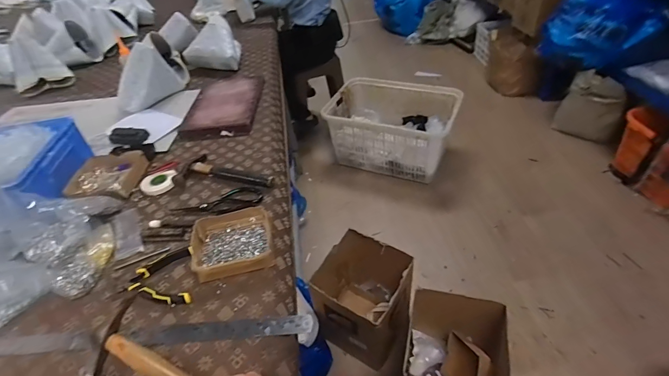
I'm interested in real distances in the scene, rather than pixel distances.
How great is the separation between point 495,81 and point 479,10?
576 mm

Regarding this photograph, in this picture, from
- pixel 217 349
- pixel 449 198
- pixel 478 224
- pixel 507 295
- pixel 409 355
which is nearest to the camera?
pixel 217 349

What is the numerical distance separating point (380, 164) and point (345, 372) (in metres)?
0.979

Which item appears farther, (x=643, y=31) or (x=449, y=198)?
(x=449, y=198)

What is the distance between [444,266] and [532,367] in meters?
0.428

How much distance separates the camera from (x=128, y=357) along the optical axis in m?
0.412

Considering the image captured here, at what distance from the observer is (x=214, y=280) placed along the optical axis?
23.56 inches

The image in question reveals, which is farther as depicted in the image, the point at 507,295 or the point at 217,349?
the point at 507,295

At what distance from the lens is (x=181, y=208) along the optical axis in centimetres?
74.7

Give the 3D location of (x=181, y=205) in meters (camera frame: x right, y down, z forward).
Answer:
(-0.331, 0.037, 0.754)

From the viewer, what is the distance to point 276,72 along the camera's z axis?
1.282 m

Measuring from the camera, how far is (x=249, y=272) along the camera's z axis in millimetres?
605

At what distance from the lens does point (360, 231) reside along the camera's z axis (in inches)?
60.30

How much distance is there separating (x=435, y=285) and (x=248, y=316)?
99.8 cm

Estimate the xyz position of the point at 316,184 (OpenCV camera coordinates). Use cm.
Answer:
(-9.7, -1.9, 185.1)

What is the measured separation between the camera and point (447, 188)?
5.887 ft

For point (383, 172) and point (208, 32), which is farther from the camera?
point (383, 172)

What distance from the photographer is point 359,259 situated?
45.61 inches

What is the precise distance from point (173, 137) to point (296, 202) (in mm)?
725

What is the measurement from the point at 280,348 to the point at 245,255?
7.19 inches

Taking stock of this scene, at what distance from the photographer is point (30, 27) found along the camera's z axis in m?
1.433

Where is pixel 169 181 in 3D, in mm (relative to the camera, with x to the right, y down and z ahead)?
(-381, -14, 804)

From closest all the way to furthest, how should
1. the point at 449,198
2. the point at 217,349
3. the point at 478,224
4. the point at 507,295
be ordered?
1. the point at 217,349
2. the point at 507,295
3. the point at 478,224
4. the point at 449,198
